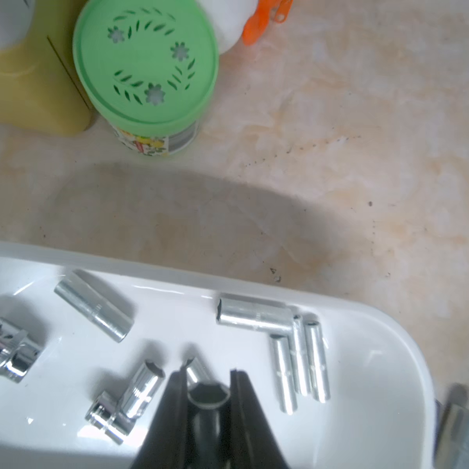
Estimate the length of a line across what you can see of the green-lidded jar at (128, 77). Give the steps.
Real span ≈ 6.3 cm
Opposite edges: (78, 77), (216, 77)
Span in the image = 216 - 78 = 138 px
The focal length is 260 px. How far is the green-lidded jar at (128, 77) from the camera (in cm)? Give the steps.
Distance from the camera = focal length * real span / span in the image = 260 * 6.3 / 138 = 11.9 cm
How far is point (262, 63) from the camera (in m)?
0.188
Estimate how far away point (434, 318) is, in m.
0.200
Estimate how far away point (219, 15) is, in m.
0.135
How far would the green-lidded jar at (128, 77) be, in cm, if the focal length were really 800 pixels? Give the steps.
Distance from the camera = focal length * real span / span in the image = 800 * 6.3 / 138 = 36.5 cm
